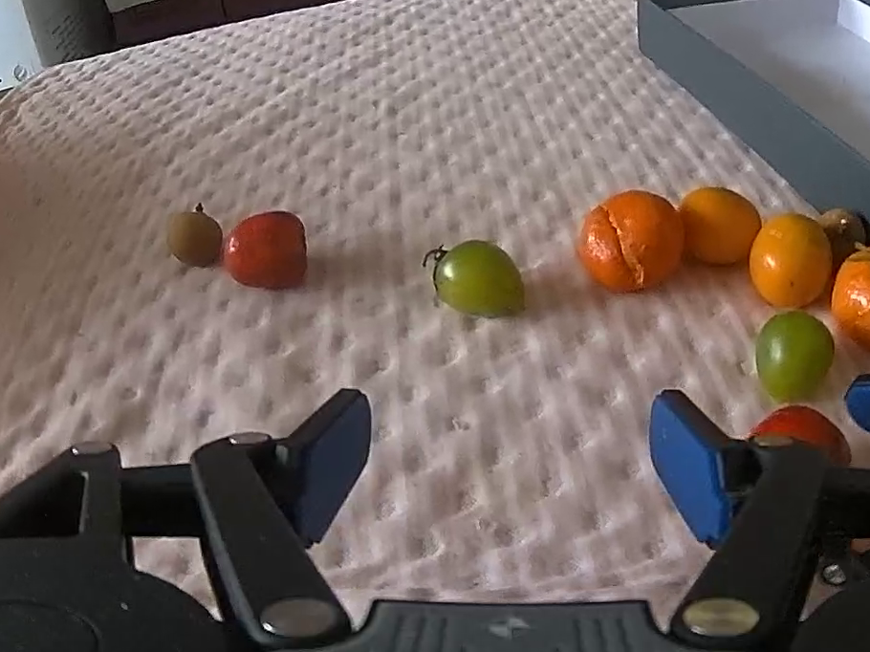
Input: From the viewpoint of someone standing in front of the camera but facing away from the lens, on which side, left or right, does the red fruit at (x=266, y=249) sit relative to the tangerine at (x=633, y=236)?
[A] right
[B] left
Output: [B] left
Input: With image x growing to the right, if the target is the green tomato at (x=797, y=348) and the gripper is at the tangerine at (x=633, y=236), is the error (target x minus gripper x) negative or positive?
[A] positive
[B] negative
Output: [A] positive
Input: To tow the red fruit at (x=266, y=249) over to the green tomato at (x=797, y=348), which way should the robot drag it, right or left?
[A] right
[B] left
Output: [A] right
